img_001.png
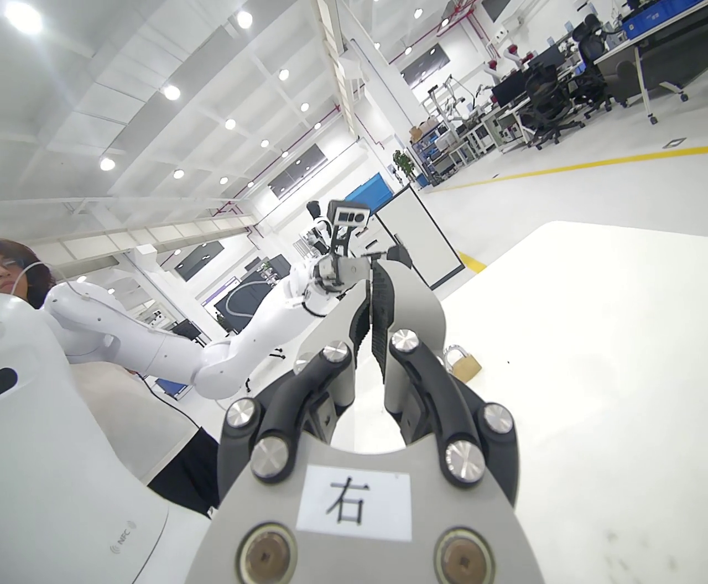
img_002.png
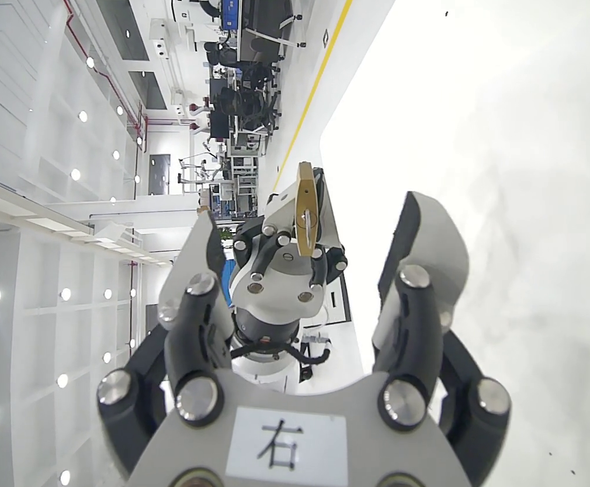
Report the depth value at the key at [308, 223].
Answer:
I'd estimate 0.16m.
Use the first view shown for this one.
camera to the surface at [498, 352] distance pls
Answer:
Close to 0.40m.
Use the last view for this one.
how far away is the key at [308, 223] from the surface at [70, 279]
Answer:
Straight line: 5.51m.
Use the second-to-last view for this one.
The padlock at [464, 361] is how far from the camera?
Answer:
That's 0.39m.
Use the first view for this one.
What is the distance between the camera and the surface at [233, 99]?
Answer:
Somewhere near 3.98m.
